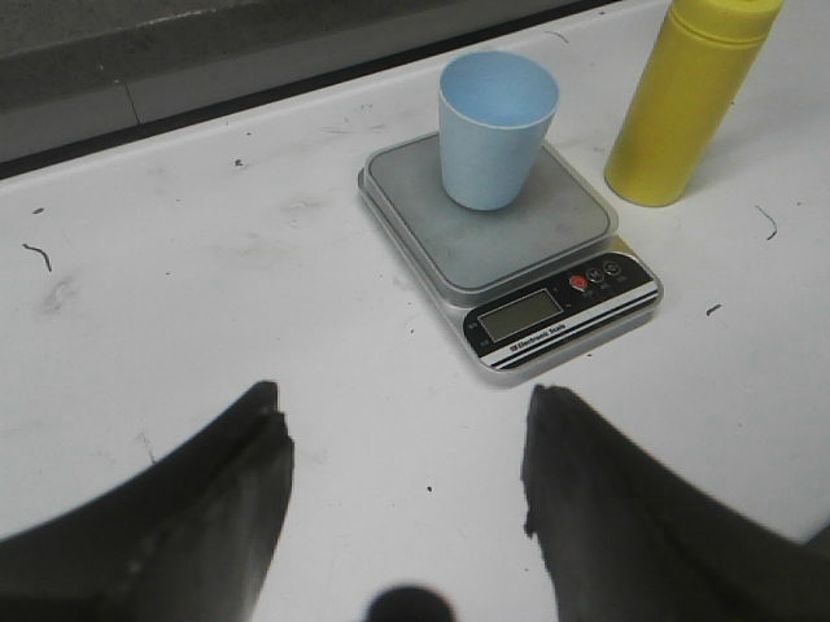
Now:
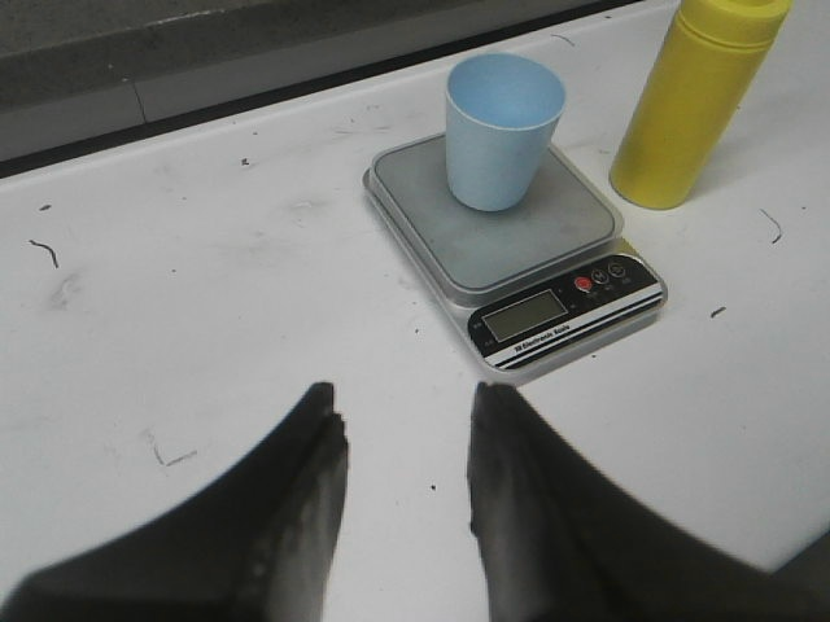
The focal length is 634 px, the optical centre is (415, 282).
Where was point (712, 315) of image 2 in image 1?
[708, 313]
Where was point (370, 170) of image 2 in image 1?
[364, 170]
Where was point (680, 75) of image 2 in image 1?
[673, 72]
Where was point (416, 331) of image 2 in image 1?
[412, 331]
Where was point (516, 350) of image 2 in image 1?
[512, 350]
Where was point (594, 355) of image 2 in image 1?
[590, 354]
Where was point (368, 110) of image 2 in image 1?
[362, 110]
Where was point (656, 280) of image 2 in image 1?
[652, 278]
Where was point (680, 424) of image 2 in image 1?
[676, 422]
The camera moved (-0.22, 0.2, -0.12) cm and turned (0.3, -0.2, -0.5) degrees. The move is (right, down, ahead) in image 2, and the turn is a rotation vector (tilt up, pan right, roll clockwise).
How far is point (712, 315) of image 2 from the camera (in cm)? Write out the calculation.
Same point in image 1: (708, 313)
Lens distortion: small
With the camera's turn undone = (708, 313) rotated by (-0.3, 0.2, 0.5) degrees = (710, 319)
Shift in y = 319 − 315 = 4 px, too small to triangulate
Depth by eye ≈ 44.7 cm
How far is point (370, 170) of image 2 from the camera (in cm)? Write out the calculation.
Same point in image 1: (364, 170)
Lens distortion: small
With the camera's turn undone = (364, 170) rotated by (-0.3, 0.2, 0.5) degrees = (367, 173)
Shift in x = 367 − 370 = -3 px, too small to triangulate
Depth by eye ≈ 46.8 cm
